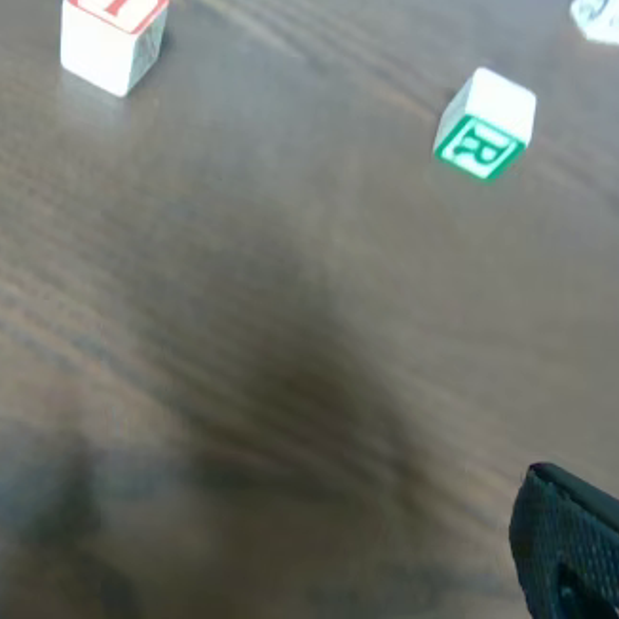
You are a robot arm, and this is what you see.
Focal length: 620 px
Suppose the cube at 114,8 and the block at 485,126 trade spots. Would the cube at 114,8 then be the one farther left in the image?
no
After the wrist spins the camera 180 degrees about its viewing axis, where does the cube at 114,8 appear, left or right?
right
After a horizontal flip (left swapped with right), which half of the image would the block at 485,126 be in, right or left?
left
